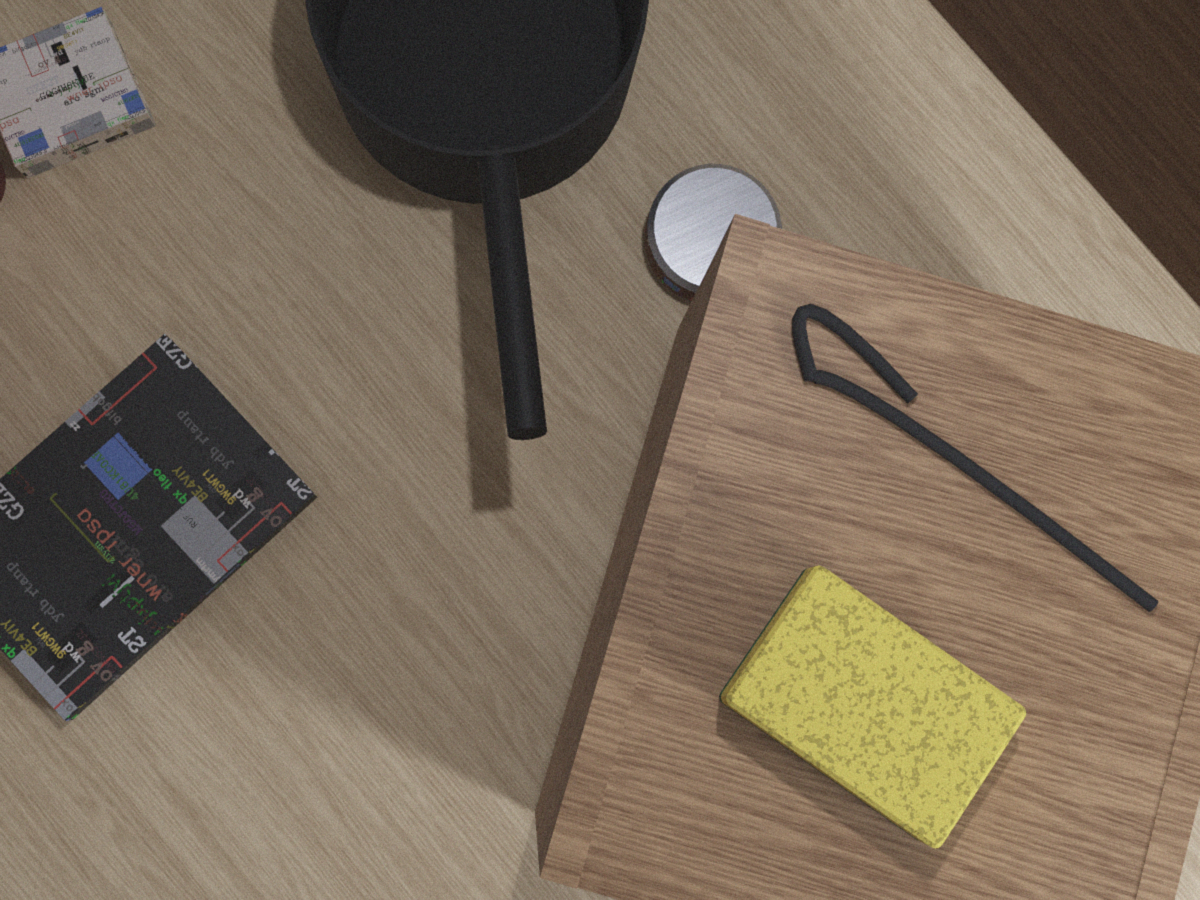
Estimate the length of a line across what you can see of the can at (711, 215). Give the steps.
Actual span ≈ 8.6 cm
Edges: (650, 264), (756, 179)
Apparent span = √((756 − 650)² + (264 − 179)²) = 136 px
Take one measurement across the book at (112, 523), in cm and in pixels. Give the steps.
Actual span ≈ 14.0 cm
Edges: (40, 443), (192, 610)
Apparent span = √((192 − 40)² + (610 − 443)²) = 226 px
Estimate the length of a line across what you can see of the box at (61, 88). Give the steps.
Actual span ≈ 8.0 cm
Edges: (38, 32), (88, 153)
Apparent span = √((88 − 38)² + (153 − 32)²) = 131 px
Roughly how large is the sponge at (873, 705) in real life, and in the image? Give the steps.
Actual span ≈ 11.5 cm
Edges: (764, 629), (982, 781)
Apparent span = √((982 − 764)² + (781 − 629)²) = 266 px
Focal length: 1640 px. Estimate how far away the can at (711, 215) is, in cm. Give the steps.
Distance = focal length × actual span ÷ apparent span = 1640 × 8.6 ÷ 136 = 103.7 cm
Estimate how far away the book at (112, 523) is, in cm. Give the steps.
Distance = focal length × actual span ÷ apparent span = 1640 × 14.0 ÷ 226 = 101.6 cm
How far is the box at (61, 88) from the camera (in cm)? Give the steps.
Distance = focal length × actual span ÷ apparent span = 1640 × 8.0 ÷ 131 = 100.2 cm
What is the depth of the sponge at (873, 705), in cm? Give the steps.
Distance = focal length × actual span ÷ apparent span = 1640 × 11.5 ÷ 266 = 70.9 cm
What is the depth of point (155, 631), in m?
1.000
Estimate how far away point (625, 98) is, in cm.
105.9
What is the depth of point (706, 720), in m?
0.742
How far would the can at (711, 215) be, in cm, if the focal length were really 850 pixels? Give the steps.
Distance = focal length × actual span ÷ apparent span = 850 × 8.6 ÷ 136 = 53.8 cm
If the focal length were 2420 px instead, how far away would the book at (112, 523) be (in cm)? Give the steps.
Distance = focal length × actual span ÷ apparent span = 2420 × 14.0 ÷ 226 = 149.9 cm
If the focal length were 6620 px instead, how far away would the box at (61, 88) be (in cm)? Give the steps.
Distance = focal length × actual span ÷ apparent span = 6620 × 8.0 ÷ 131 = 404.3 cm
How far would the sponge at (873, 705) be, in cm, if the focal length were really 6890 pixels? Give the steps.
Distance = focal length × actual span ÷ apparent span = 6890 × 11.5 ÷ 266 = 297.9 cm
